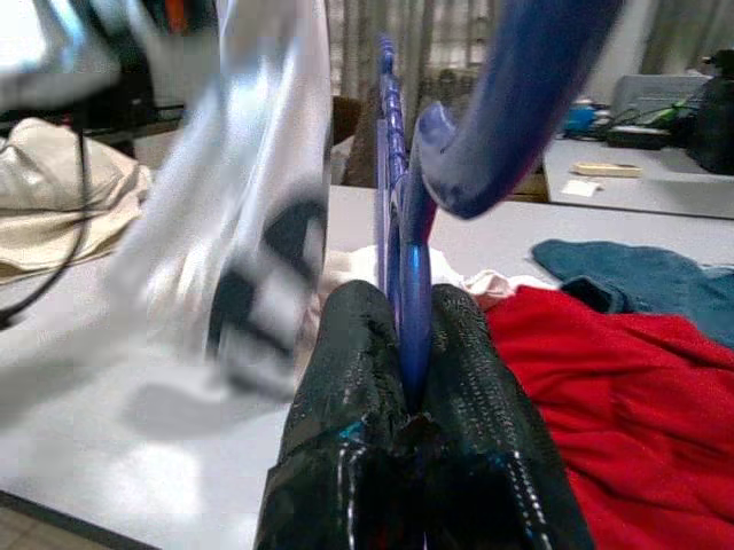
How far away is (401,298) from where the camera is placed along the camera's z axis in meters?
0.07

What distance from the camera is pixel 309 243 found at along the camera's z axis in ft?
0.96

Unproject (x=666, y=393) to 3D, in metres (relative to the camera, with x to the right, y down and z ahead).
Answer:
(0.174, 0.068, 0.270)

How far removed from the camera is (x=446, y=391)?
0.06 m

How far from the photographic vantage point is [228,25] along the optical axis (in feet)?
0.76

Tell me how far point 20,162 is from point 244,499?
1.954 ft

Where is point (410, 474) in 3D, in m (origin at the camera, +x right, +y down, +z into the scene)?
(0.006, 0.025, 0.059)

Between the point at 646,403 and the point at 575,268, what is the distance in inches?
10.58

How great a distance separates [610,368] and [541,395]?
0.149 feet

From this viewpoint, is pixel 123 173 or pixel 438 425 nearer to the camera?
pixel 438 425

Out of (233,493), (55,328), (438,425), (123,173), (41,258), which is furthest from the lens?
(123,173)

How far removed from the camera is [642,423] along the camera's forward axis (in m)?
0.27

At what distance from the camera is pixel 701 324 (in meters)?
0.36

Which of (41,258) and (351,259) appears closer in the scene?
(351,259)

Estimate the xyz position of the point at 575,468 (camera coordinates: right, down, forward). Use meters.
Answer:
(0.116, 0.106, 0.258)

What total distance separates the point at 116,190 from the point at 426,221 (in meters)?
0.79

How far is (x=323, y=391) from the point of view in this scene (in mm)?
62

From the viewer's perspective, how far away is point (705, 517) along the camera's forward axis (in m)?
0.23

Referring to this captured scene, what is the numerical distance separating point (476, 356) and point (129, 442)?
12.40 inches

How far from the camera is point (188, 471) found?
29.2 cm

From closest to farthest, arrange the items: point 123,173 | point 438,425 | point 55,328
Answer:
point 438,425, point 55,328, point 123,173

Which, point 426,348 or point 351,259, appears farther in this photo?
point 351,259

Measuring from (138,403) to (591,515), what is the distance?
298mm
